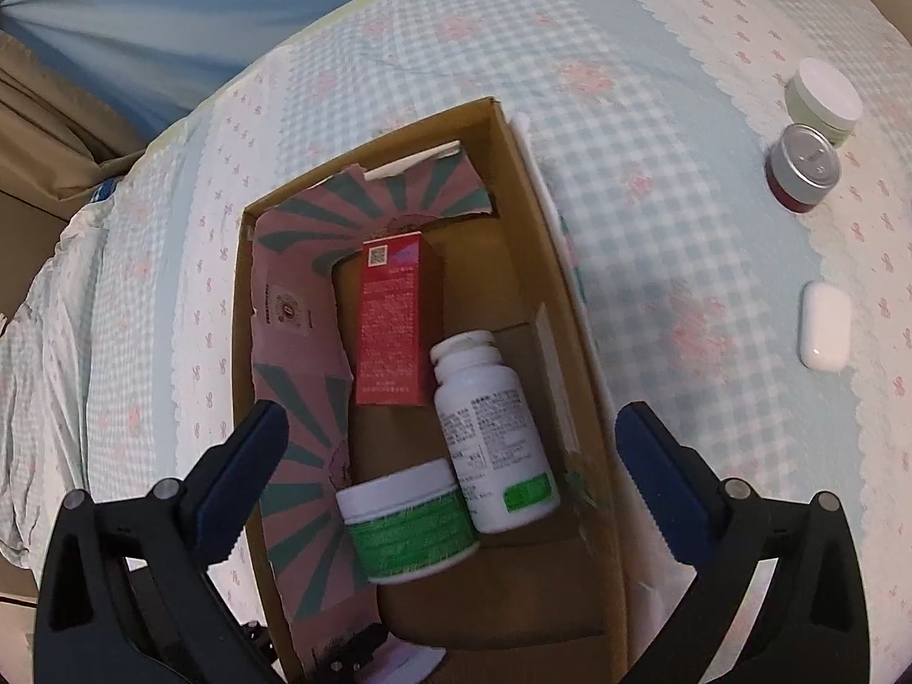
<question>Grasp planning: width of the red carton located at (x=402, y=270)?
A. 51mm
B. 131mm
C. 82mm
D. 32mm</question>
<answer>A. 51mm</answer>
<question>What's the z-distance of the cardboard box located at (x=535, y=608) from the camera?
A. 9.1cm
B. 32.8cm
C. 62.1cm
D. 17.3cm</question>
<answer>D. 17.3cm</answer>
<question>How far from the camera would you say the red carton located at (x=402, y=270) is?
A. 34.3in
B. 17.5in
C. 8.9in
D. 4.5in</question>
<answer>C. 8.9in</answer>
